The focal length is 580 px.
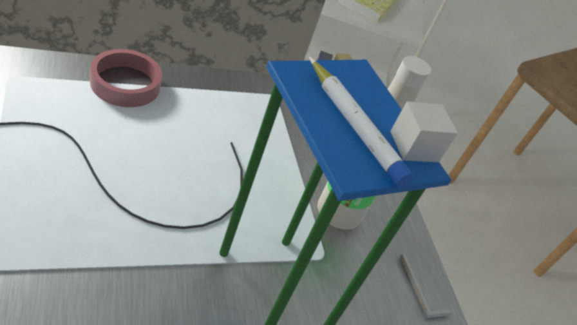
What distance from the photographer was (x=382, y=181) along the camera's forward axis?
0.403 metres

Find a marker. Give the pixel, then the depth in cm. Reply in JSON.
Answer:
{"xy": [364, 127], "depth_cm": 42.0}

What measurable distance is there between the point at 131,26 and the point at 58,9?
0.133 meters

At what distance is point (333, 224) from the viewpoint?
0.707 meters

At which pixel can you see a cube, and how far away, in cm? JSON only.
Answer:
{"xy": [423, 131], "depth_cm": 40.5}

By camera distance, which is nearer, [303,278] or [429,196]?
[303,278]

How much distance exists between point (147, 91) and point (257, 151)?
11.40 inches

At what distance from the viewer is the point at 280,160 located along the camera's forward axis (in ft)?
2.492

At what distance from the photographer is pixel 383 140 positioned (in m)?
0.412

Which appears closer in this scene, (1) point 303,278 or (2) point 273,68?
(2) point 273,68

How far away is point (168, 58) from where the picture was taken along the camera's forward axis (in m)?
1.193

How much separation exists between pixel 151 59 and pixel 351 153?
0.464m

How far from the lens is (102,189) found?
2.123ft

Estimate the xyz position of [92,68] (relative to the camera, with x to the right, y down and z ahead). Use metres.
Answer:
(-0.254, -0.121, 0.747)

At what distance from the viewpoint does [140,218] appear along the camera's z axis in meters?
0.632

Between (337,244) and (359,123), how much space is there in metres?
0.297

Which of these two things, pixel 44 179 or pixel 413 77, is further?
pixel 44 179

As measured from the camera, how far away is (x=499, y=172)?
196.7 cm

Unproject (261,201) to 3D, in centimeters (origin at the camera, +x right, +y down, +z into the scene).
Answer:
(-3.2, 4.7, 70.2)
